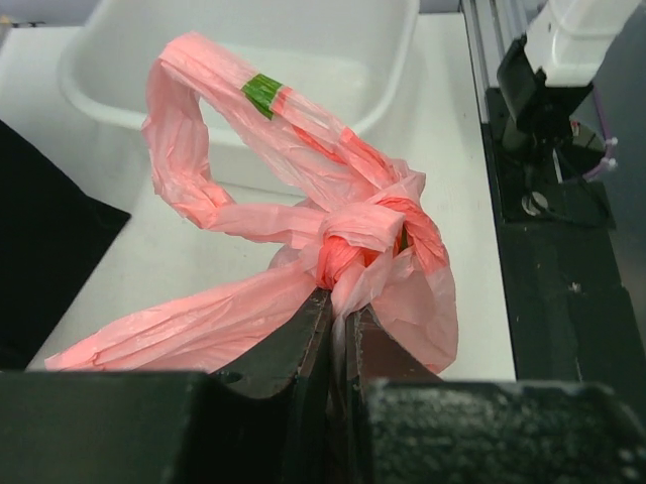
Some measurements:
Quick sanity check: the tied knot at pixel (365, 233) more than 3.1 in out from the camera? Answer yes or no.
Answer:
yes
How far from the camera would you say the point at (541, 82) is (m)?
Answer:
0.392 m, roughly.
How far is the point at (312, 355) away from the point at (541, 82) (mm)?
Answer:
Approximately 406 mm.
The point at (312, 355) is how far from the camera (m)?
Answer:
About 0.089 m.
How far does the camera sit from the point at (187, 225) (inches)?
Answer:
I'd estimate 21.3 in.
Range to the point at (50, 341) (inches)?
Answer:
19.6 in.
